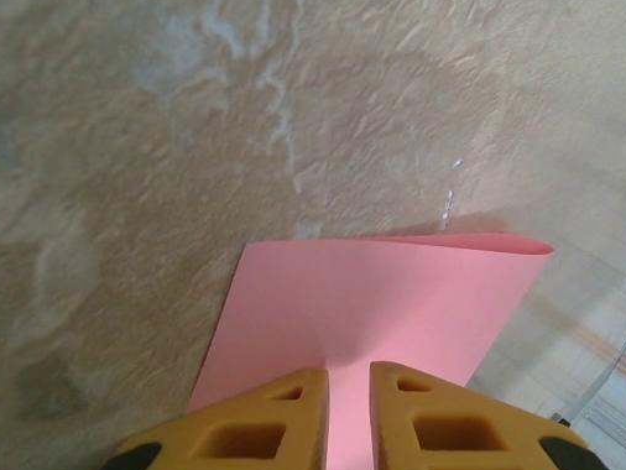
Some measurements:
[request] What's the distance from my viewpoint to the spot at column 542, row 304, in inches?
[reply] Depth: 7.8 inches.
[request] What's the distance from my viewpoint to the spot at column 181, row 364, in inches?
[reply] Depth: 2.7 inches.
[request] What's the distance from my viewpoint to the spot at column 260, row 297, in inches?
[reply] Depth: 2.8 inches.
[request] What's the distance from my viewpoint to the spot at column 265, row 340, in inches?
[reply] Depth: 3.0 inches.
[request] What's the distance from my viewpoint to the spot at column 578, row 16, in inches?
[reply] Depth: 3.5 inches.
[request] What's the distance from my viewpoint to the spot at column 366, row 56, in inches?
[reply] Depth: 2.3 inches.
